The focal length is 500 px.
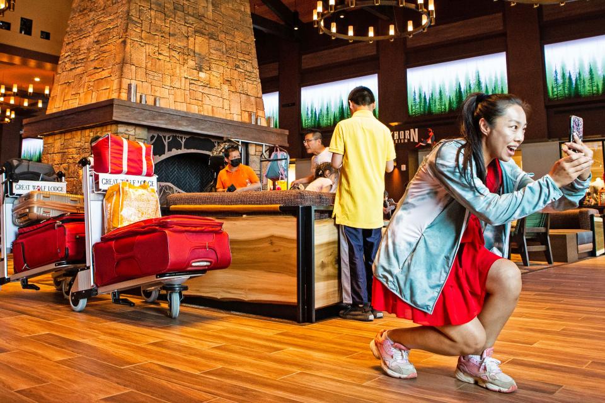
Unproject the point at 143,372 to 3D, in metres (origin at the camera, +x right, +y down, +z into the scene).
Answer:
(-0.59, 0.64, 1.86)

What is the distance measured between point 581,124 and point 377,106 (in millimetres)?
10718

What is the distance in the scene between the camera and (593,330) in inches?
104

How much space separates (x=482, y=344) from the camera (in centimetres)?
165

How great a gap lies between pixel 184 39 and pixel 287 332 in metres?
5.67

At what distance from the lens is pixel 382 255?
5.68ft

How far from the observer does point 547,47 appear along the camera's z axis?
10031mm

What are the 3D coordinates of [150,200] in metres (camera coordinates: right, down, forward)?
(-1.04, -0.01, 3.41)

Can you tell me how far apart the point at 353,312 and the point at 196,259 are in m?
1.00

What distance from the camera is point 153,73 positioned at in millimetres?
6672

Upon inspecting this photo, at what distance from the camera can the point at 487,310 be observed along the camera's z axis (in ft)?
5.58

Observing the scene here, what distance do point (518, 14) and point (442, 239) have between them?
10.1 m

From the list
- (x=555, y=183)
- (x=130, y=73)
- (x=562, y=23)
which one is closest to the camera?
(x=555, y=183)

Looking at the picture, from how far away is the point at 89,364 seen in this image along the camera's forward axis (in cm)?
197

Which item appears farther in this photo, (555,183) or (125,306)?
(125,306)

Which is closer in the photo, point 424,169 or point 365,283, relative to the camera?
point 424,169

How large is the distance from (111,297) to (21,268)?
0.71m

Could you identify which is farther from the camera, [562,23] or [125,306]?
[562,23]

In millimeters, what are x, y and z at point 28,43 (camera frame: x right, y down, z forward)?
(-5316, -3077, 9703)

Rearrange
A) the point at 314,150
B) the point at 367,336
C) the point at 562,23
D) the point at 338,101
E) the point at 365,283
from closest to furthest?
the point at 367,336 → the point at 365,283 → the point at 314,150 → the point at 562,23 → the point at 338,101

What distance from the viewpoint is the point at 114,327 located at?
2727 mm

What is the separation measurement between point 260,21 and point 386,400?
1121 centimetres

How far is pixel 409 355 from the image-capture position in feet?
7.06
